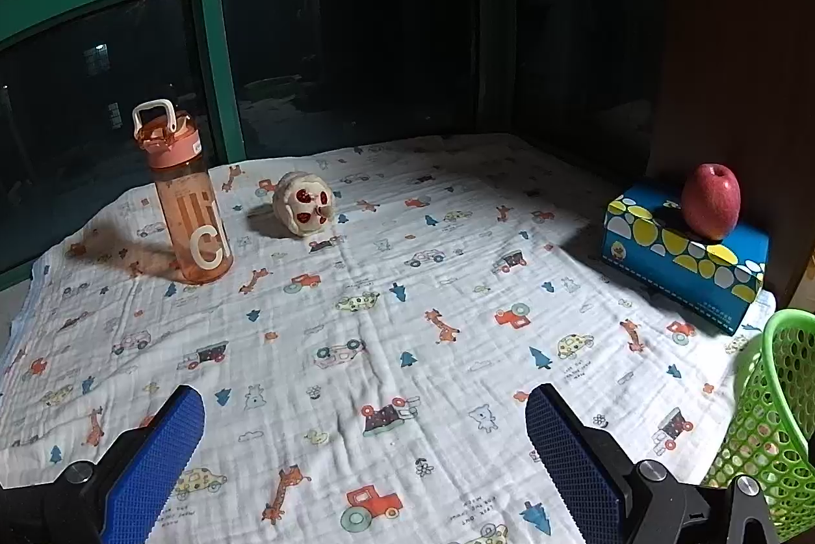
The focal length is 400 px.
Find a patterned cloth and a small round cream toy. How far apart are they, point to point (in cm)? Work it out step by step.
Patterned cloth: pixel (337, 354), depth ≈ 38.0 cm
Small round cream toy: pixel (303, 204), depth ≈ 52.5 cm
Gap across the image ≈ 18.0 cm
Depth gap = 52.5 - 38.0 = 14.5 cm
Total distance = sqrt(gap across the image^2 + depth gap^2) = sqrt(18.0^2 + 14.5^2) = 23.1 cm
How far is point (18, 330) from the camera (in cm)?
42.5
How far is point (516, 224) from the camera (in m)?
0.553
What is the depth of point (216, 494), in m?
0.263
